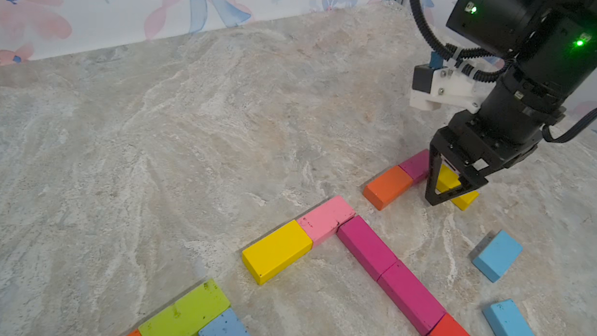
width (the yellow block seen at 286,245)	33 mm
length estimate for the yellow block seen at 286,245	61 mm
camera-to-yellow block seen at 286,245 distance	306 mm
